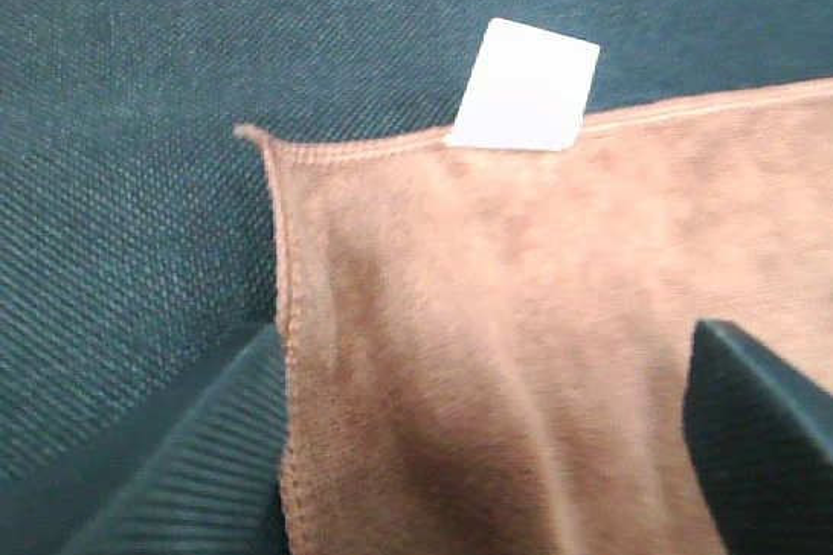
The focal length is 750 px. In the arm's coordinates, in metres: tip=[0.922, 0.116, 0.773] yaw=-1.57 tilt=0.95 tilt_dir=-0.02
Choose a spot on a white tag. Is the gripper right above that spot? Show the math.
White tag: pixel (524, 87)
Spot straight below the gripper: (473, 438)
Offset right in the image: about 0.012 m
Offset up in the image: about 0.092 m
Image right, in the arm's axes = (cos(yaw), sin(yaw)) = (cos(-1.57), sin(-1.57)) = (0.001, -1.000)
Image up, in the arm's axes = (-sin(yaw), cos(yaw)) = (1.000, 0.001)
Move = offset right * image right + offset up * image up = 0.012 * (0.001, -1.000) + 0.092 * (1.000, 0.001) = (0.092, -0.012) m
Goal = tip + move = (0.922, 0.116) + (0.092, -0.012) = (1.014, 0.104) m
Length of the move = sqrt(0.092^2 + (-0.012)^2) = 0.093 m
Lined up (within 0.02 m)? 0.093 >= 0.02, so no
